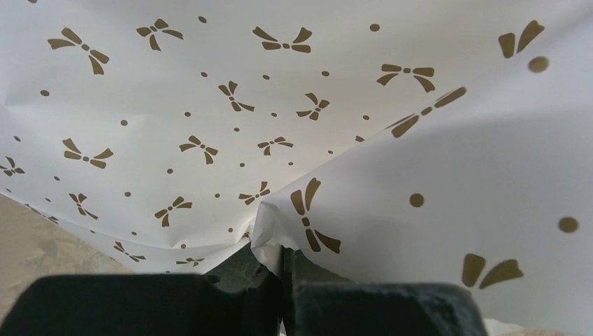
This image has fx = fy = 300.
[INFO] pixel x=40, y=246 vs pixel x=284, y=251 farther: Pixel x=40, y=246.
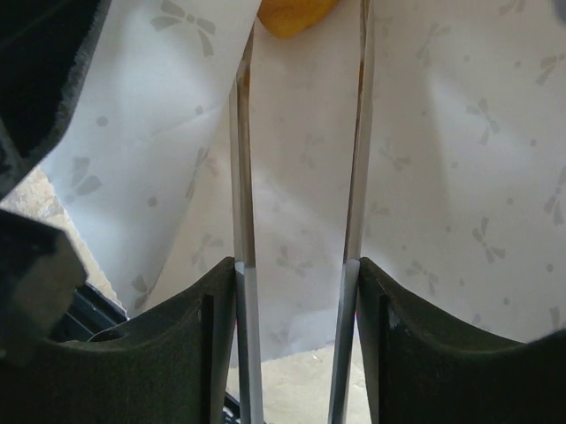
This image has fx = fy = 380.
[INFO] pixel x=547, y=189 vs pixel x=450, y=321 farther: Pixel x=547, y=189.
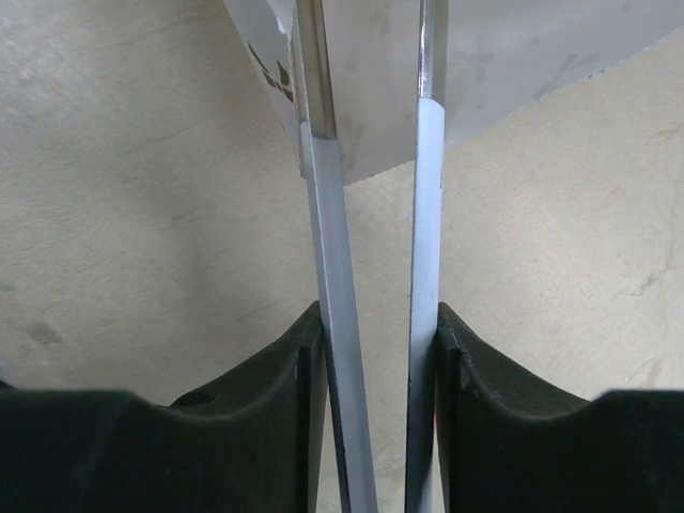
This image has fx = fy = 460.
[INFO] pixel x=159, y=211 vs pixel x=526, y=208 farther: Pixel x=526, y=208.
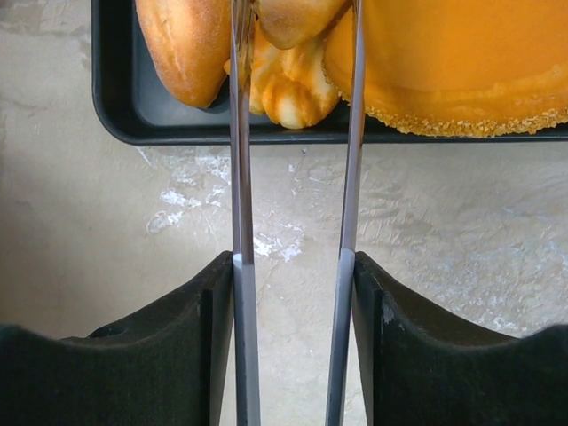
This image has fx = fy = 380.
[INFO] pixel x=352, y=40 vs pixel x=550, y=78 farther: Pixel x=352, y=40.
